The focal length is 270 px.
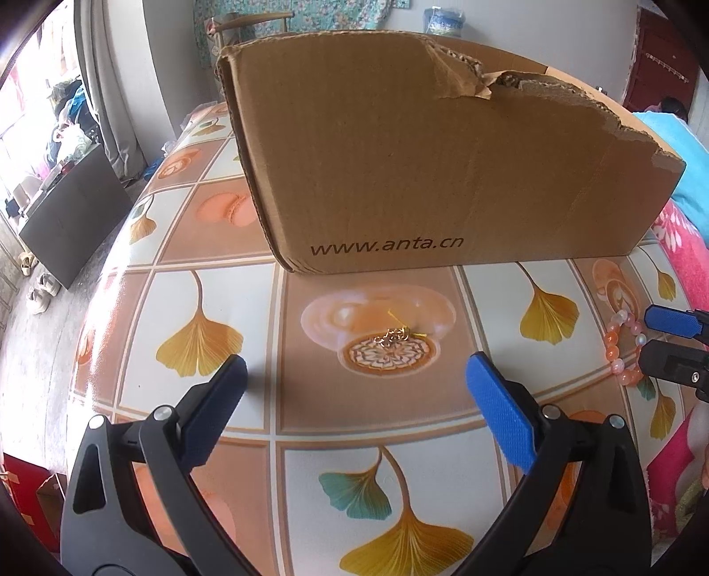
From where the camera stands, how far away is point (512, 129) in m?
0.077

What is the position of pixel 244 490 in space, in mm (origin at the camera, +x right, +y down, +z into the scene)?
(-46, 86, 81)

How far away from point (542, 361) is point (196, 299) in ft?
0.625

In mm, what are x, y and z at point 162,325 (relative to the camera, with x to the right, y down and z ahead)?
(-110, 24, 125)

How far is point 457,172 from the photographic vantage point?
0.095 meters

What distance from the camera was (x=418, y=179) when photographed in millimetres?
98

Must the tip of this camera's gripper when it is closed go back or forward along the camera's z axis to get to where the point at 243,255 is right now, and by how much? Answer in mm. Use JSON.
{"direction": "forward", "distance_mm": 24}

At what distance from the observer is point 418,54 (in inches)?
2.21

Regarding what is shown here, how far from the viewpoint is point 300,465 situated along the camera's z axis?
0.090 m

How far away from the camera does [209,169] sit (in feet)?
0.714

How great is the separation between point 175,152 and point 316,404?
0.334 metres

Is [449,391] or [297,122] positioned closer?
[297,122]

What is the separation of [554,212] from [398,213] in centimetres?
8.8

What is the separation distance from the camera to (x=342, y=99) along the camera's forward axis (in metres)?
0.069

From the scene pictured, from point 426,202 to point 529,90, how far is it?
0.209 feet

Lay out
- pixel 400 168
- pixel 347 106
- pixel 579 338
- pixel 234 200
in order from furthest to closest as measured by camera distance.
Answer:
pixel 234 200
pixel 579 338
pixel 400 168
pixel 347 106

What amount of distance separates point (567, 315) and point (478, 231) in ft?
0.262

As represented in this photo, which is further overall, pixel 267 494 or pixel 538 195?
pixel 538 195

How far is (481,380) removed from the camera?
3.71 inches

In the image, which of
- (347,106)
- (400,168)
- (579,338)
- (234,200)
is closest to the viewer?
(347,106)

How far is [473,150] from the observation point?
0.086m

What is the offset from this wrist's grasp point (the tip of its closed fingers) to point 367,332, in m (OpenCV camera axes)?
(0.005, -0.012, -0.005)

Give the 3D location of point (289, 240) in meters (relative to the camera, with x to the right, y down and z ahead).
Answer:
(-0.031, -0.019, 0.121)

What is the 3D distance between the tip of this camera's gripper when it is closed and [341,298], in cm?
2.9

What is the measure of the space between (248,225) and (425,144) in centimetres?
13.0

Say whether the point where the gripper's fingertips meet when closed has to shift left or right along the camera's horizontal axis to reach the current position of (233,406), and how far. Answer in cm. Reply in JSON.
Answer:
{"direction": "left", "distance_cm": 4.8}

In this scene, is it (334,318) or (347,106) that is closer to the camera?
(347,106)
